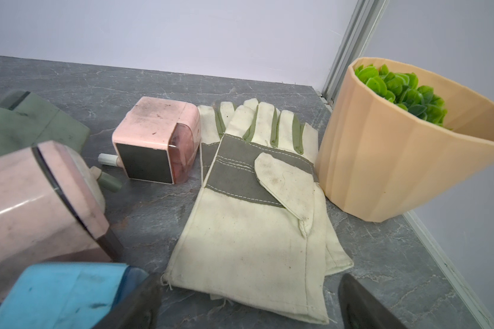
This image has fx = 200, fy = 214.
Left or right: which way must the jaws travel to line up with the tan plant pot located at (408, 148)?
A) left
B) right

B) right

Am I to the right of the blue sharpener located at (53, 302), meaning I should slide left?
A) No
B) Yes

B) Yes

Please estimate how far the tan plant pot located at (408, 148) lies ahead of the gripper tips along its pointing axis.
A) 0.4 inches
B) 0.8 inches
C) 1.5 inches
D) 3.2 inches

D) 3.2 inches

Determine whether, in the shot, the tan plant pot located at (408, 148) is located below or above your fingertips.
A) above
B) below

A) above

